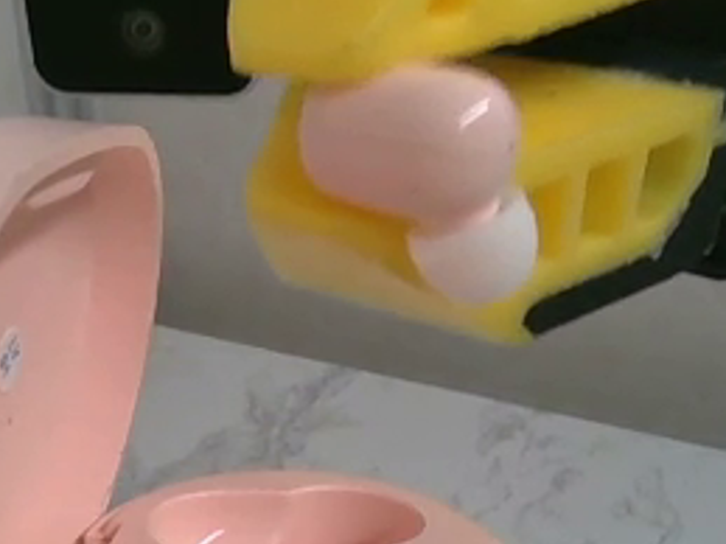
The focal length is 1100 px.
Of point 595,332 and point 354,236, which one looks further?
point 595,332

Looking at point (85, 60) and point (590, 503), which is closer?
point (85, 60)

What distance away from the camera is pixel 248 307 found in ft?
2.84

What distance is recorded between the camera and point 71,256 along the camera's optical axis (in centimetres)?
10.0

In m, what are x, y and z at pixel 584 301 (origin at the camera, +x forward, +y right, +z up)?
(0.141, 0.027, -0.004)

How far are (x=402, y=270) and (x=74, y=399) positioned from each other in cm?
3.5

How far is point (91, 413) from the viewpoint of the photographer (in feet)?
0.35

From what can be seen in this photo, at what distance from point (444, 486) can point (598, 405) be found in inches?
7.39

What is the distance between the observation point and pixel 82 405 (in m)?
0.10

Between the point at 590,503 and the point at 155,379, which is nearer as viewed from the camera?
the point at 590,503

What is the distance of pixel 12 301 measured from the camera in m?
0.09

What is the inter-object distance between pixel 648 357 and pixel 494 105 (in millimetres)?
688

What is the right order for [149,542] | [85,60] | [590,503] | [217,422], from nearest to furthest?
1. [149,542]
2. [85,60]
3. [590,503]
4. [217,422]

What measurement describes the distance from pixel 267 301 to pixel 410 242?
75.4 centimetres

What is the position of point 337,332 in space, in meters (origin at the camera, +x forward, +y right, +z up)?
(0.842, -0.020, -0.047)

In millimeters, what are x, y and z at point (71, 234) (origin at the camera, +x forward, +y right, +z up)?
(99, -26, 3)

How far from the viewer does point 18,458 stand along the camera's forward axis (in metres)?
0.09

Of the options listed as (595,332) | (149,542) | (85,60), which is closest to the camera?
(149,542)

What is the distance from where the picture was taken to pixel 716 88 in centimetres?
14.5

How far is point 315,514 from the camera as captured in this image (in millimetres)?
104

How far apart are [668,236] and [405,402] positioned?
0.58 metres

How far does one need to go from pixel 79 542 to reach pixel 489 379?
727mm

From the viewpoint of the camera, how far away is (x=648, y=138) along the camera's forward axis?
0.445ft
